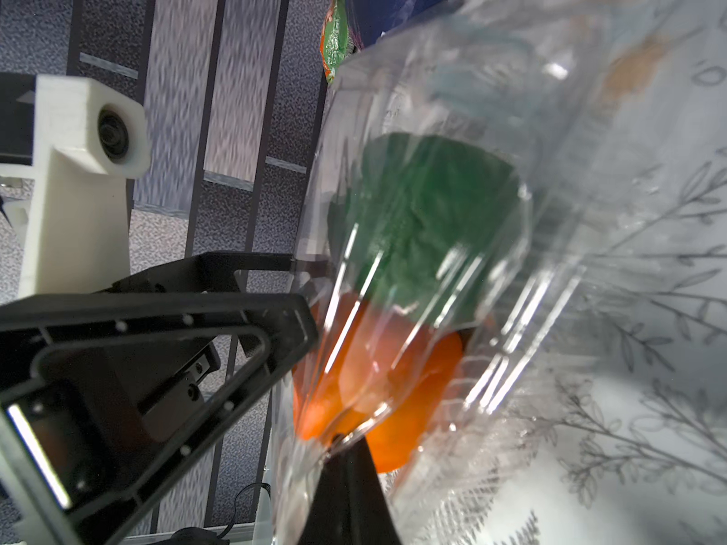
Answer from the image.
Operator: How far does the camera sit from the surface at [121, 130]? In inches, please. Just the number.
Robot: 4.7
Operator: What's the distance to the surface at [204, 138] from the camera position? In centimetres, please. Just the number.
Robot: 47.6
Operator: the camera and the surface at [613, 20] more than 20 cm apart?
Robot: Nope.
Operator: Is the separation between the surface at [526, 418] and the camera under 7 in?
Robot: Yep.
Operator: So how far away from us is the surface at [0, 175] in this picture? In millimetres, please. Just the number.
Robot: 103
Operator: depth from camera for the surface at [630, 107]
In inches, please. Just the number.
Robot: 3.7
